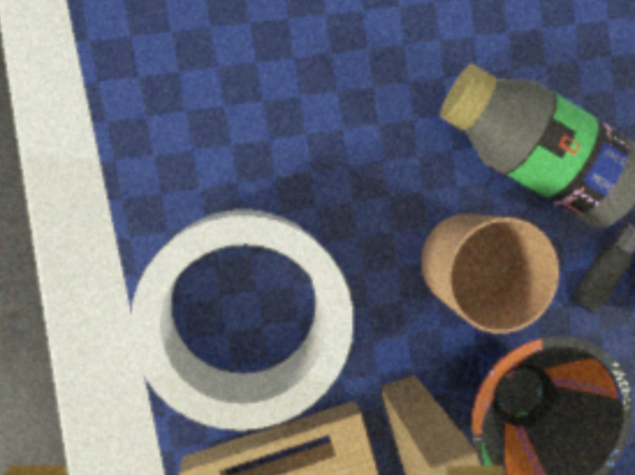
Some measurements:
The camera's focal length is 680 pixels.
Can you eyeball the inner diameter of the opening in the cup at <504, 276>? roughly 5.3 centimetres
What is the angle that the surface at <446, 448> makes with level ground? roughly 89°
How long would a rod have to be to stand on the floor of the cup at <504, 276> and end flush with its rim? roughly 5.5 centimetres
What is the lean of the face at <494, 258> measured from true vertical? roughly 90°
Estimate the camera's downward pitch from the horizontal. roughly 82°
